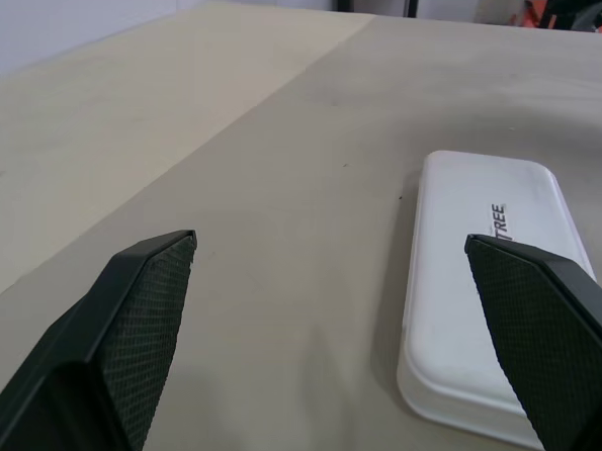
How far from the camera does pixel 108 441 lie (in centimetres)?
6.4

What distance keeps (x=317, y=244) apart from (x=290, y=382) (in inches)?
3.37

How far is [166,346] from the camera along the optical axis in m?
0.082

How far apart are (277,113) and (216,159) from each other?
10.1 centimetres

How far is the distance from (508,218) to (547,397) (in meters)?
0.165

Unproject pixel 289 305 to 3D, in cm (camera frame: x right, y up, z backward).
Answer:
(-0.6, -4.0, -20.1)

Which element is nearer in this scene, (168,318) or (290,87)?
(168,318)

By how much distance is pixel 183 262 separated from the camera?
0.095 meters

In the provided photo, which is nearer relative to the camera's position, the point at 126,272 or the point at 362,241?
the point at 126,272

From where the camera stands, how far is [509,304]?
3.26 inches

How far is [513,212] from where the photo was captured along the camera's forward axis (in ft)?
0.724

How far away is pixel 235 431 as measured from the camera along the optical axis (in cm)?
15.4

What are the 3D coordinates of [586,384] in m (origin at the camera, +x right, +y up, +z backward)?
(0.045, -0.025, -0.062)

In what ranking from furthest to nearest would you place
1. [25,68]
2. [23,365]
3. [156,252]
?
1. [25,68]
2. [156,252]
3. [23,365]

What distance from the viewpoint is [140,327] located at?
0.069 metres

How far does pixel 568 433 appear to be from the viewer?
0.213ft

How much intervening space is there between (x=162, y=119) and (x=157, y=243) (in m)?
0.342

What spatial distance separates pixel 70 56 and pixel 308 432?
61.3cm

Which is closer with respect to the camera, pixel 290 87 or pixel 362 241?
pixel 362 241

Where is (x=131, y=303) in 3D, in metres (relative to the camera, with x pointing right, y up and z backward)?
(-0.028, -0.013, -0.066)

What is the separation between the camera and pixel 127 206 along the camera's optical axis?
11.16 inches

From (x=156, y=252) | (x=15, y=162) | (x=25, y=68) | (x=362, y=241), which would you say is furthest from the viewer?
(x=25, y=68)

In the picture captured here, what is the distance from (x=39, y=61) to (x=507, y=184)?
1.959 feet
